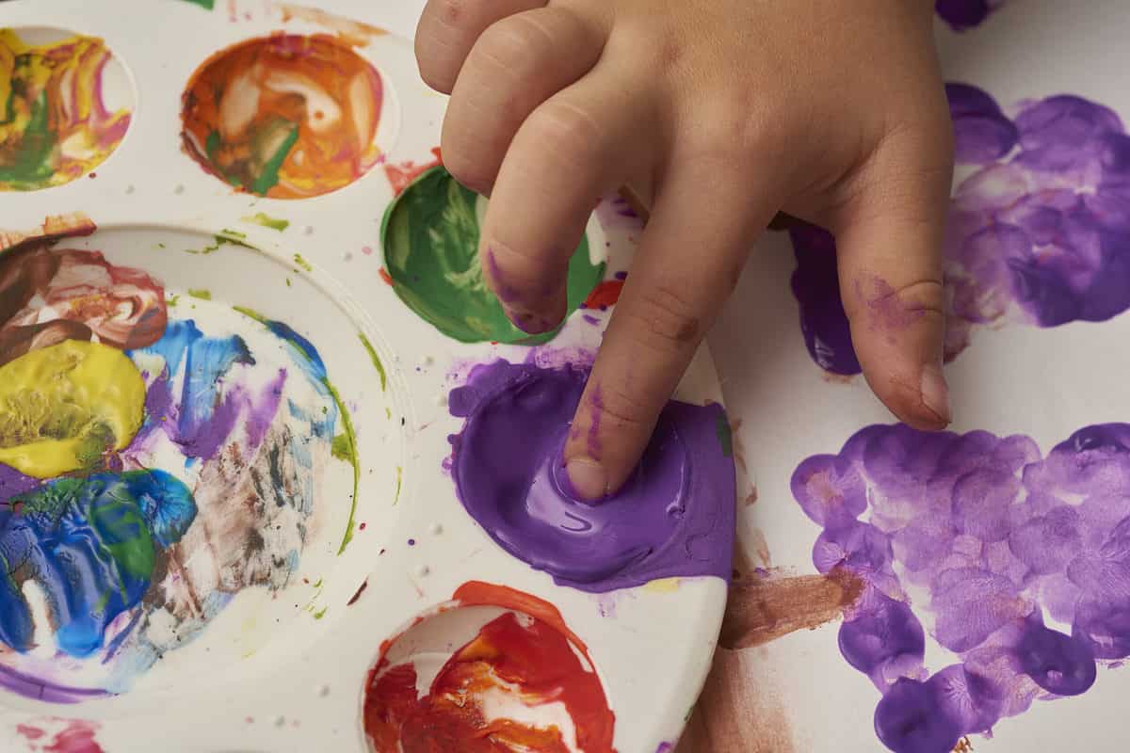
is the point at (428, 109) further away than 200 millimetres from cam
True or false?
True.
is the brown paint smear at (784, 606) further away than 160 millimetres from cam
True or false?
True.
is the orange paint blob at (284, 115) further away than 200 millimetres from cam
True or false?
True.
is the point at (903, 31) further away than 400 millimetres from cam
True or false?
False.
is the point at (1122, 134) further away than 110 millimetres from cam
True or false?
True.
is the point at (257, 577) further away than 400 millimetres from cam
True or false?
False.
